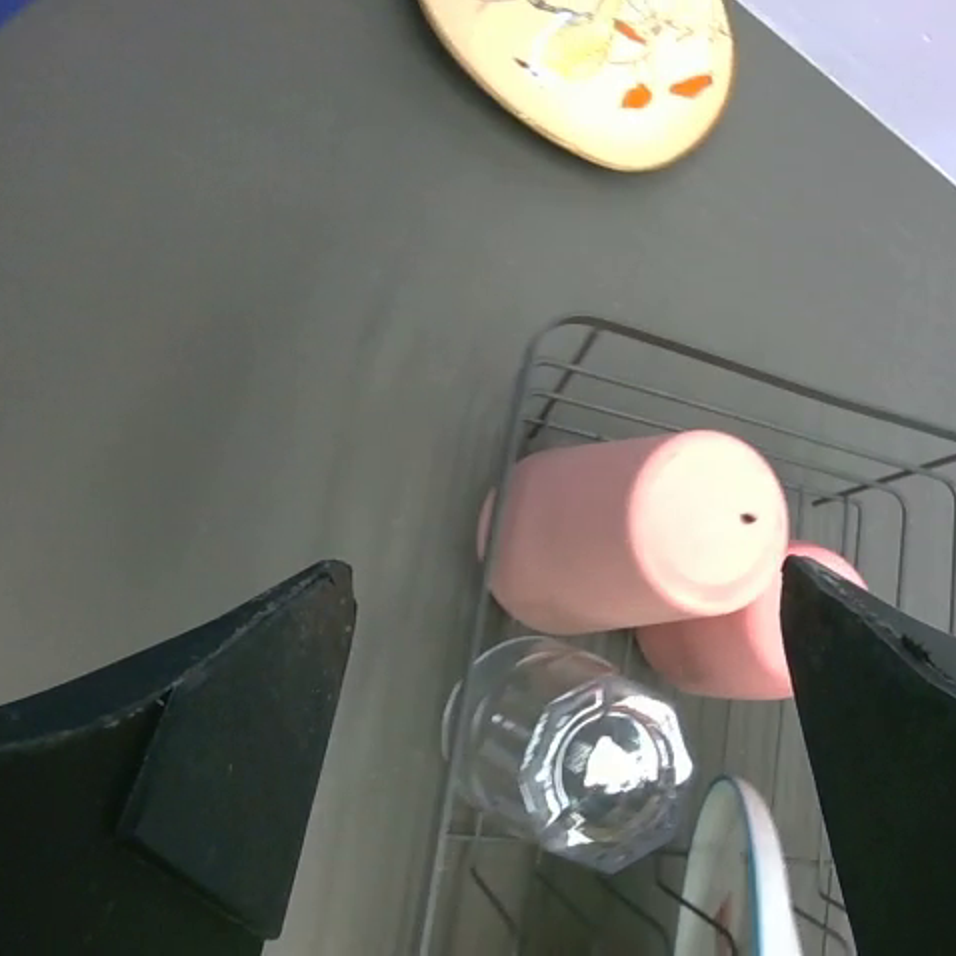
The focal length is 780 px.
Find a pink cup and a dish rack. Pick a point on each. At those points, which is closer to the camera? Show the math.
Pink cup: at (649, 531), depth ≈ 24.2 cm
Dish rack: at (923, 505), depth ≈ 51.9 cm
Depths: 24.2 < 51.9
Closer to the camera: pink cup
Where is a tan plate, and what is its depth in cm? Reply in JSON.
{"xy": [621, 77], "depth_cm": 45.8}
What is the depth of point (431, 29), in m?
0.417
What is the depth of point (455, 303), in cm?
39.3
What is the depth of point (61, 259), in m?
0.319
